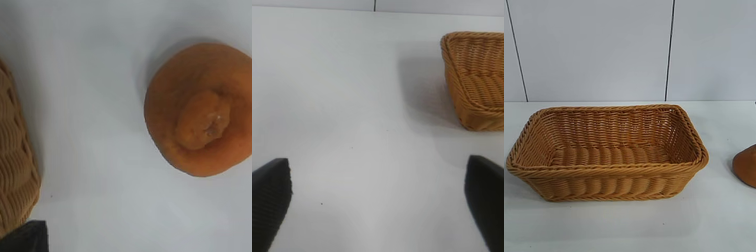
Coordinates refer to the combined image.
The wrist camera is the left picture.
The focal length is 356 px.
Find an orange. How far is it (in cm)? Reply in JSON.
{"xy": [209, 109], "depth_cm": 19.3}
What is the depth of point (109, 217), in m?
0.29
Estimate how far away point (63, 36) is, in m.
0.26
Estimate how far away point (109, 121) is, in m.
0.27
